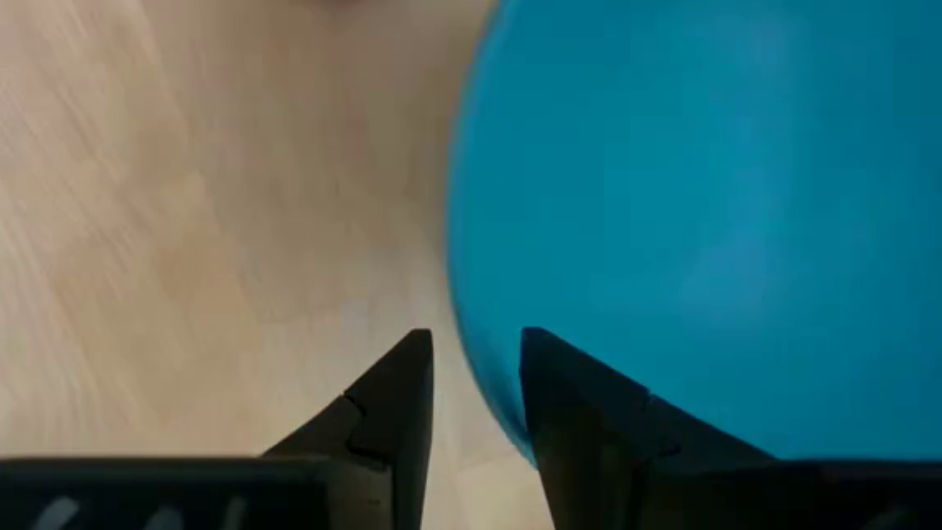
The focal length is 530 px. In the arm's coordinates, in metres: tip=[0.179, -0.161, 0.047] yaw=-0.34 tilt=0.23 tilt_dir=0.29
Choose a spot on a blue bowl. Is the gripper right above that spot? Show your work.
Blue bowl: at (699, 179)
Going straight down, the gripper lands at: (425, 281)
Offset right in the image ≈ 0.079 m
Offset up in the image ≈ 0.030 m
Image right, in the arm's axes = (cos(yaw), sin(yaw)) = (cos(-0.34), sin(-0.34)) = (0.943, -0.333)
Image up, in the arm's axes = (-sin(yaw), cos(yaw)) = (0.333, 0.943)
Move = offset right * image right + offset up * image up = 0.079 * (0.943, -0.333) + 0.030 * (0.333, 0.943) = (0.084, 0.002) m
Target = tip + move = (0.179, -0.161) + (0.084, 0.002) = (0.263, -0.159) m
Distance to move = sqrt(0.084^2 + 0.002^2) = 0.084 m
Lined up (within 0.02 m)? 0.084 >= 0.02, so no
